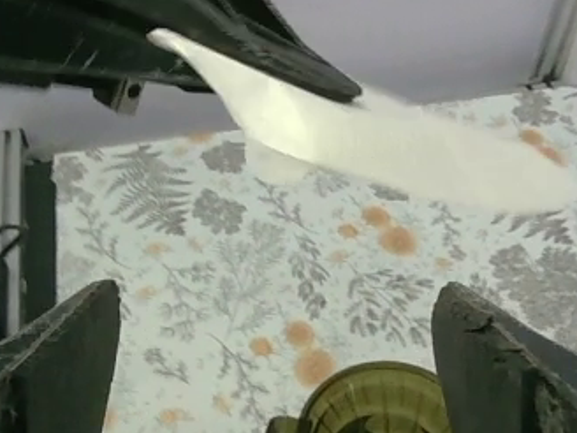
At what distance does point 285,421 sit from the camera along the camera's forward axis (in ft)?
1.284

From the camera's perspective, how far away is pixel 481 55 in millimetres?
953

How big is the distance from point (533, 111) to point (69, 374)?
874mm

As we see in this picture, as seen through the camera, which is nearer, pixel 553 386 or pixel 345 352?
pixel 553 386

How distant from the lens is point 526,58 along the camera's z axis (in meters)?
0.979

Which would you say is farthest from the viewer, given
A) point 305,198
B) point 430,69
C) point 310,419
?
point 430,69

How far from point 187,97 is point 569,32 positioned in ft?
1.710

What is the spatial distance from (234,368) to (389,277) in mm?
187

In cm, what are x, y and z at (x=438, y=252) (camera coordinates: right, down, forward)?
(15.9, 3.8, 73.2)

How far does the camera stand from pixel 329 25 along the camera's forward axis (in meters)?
0.859

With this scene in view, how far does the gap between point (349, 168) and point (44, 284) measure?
58.1 centimetres

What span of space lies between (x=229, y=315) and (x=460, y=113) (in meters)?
0.422

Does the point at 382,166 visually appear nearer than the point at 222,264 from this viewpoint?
Yes

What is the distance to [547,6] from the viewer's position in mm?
920

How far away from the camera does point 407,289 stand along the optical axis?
0.698m

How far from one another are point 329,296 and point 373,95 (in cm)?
49.0

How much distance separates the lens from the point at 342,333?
0.661 metres

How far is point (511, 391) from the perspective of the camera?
0.333ft

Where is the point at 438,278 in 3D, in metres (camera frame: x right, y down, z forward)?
(0.154, 0.064, 0.708)

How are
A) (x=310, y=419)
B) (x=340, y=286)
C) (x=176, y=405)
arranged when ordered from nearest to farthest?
(x=310, y=419), (x=176, y=405), (x=340, y=286)

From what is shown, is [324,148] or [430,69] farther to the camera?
[430,69]

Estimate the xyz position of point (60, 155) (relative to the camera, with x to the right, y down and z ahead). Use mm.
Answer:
(-273, -73, 823)

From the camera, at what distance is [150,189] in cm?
78.7
